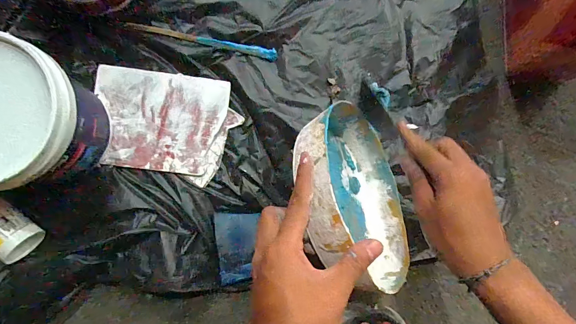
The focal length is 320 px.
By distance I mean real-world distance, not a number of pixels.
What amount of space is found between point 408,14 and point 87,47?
0.443 meters

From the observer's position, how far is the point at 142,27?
42.5 centimetres

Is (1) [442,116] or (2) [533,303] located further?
(1) [442,116]

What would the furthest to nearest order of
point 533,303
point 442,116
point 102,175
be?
point 442,116
point 102,175
point 533,303

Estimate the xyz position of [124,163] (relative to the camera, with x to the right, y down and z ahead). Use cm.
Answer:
(-21.3, 0.2, 41.7)

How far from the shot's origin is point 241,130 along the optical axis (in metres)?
0.431

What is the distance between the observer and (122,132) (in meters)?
0.419

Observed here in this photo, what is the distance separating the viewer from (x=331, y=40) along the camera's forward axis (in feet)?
1.474

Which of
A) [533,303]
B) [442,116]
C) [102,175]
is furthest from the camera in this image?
[442,116]

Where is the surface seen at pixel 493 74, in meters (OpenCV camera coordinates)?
(0.297, -0.127, 0.463)

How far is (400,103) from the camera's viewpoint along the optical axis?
45.5 cm

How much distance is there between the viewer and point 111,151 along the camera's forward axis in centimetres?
41.4

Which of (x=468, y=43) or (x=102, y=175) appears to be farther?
(x=468, y=43)

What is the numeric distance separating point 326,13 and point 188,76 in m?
0.210

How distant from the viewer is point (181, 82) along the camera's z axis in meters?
0.426

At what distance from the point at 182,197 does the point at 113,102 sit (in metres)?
0.154

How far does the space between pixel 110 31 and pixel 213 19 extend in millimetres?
135

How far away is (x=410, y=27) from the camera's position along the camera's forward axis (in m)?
0.464

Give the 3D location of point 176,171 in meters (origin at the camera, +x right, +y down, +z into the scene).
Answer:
(-0.146, 0.013, 0.421)

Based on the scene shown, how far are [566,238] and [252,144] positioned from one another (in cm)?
49.0

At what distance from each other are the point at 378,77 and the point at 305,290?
0.332 m

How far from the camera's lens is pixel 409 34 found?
18.21 inches
